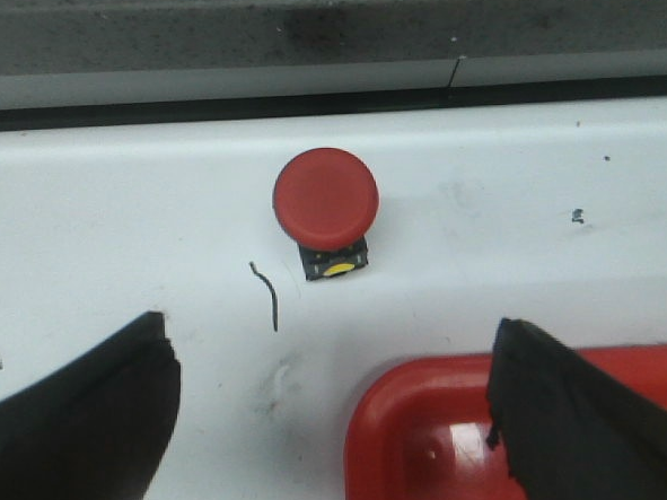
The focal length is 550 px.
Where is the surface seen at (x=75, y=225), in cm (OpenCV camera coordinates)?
(-12.6, -1.2, 27.4)

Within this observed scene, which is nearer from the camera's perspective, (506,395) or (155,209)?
(506,395)

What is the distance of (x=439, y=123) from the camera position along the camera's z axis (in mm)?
288

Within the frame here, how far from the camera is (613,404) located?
0.078 metres

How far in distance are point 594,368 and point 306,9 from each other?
0.534ft

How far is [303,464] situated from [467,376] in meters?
0.082

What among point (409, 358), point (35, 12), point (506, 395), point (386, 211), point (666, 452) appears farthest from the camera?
point (386, 211)

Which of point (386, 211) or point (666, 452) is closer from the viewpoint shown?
point (666, 452)

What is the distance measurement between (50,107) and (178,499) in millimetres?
203

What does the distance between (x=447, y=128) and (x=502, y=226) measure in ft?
0.194

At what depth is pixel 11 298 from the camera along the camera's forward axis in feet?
0.871

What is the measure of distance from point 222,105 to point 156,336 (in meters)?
0.214

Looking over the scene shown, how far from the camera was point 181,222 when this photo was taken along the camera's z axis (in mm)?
274

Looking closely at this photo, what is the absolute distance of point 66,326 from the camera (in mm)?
262

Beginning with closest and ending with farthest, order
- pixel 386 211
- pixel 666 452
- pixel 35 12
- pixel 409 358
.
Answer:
pixel 666 452 → pixel 35 12 → pixel 409 358 → pixel 386 211

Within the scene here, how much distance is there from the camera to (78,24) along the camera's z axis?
0.203 m

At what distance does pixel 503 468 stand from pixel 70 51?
0.248 meters

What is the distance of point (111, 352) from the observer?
9.0 centimetres

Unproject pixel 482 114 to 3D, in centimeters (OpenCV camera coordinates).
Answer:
(7.8, -7.1, 28.9)

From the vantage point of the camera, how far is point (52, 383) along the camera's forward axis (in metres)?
0.080

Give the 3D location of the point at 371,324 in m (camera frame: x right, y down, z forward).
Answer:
(0.018, 0.035, 0.258)

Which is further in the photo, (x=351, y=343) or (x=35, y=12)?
(x=351, y=343)

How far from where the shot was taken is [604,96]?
11.47 inches
